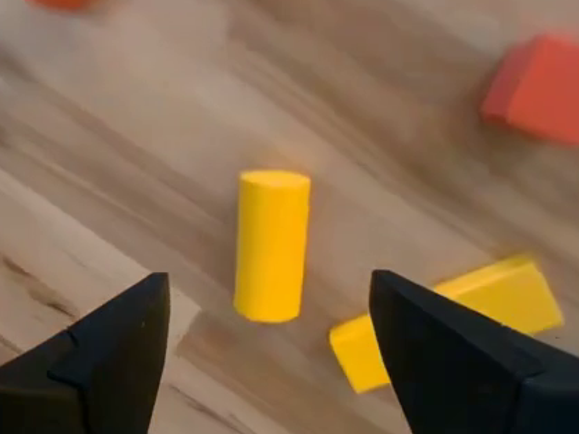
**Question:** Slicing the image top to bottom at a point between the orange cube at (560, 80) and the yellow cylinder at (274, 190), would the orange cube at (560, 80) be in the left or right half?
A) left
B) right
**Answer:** B

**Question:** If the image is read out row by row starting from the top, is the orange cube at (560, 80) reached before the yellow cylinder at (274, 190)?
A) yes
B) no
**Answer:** A

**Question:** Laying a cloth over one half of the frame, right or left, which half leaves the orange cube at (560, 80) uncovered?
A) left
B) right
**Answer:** A

